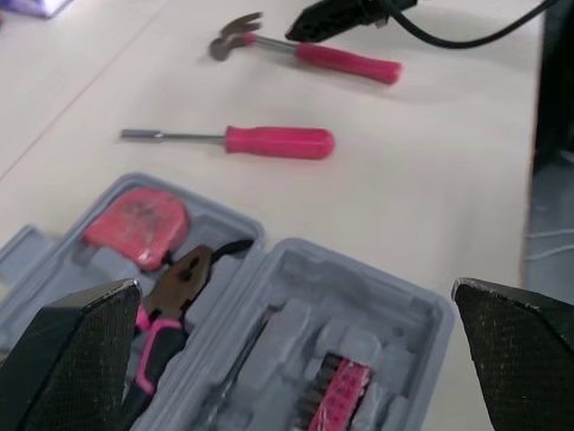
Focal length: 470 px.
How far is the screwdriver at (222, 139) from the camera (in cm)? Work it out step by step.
Actual span ≈ 17.8 cm
Endpoints: (120, 136), (333, 144)
Span in pixels = √((333 - 120)² + (144 - 136)²) = 213 px
Distance from the camera = focal length · actual span / span in pixels = 470 · 17.8 / 213 = 39.3 cm
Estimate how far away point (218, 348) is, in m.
0.27
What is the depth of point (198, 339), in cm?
27.4
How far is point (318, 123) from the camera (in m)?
0.41
